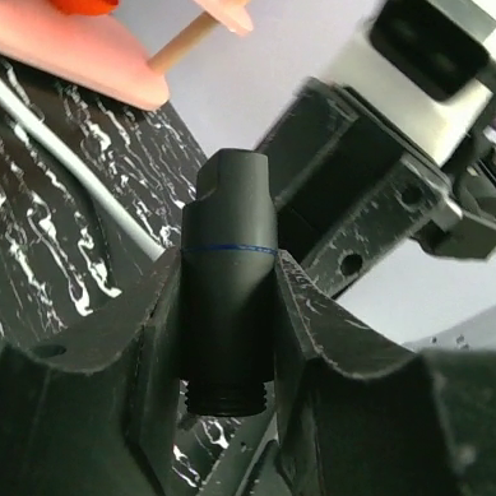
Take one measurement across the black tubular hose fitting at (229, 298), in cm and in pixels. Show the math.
Physical size ≈ 6.4 cm
Edge pixels: (229, 149), (229, 416)
Size in the image = 416 - 149 = 267 px
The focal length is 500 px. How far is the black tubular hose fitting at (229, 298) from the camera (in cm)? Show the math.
Depth = focal length × physical size / size in the image = 500 × 6.4 / 267 = 12.0 cm
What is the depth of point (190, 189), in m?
0.710
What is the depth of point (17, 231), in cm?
40.0
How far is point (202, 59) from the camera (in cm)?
86.8
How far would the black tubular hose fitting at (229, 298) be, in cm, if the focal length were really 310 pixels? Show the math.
Depth = focal length × physical size / size in the image = 310 × 6.4 / 267 = 7.4 cm
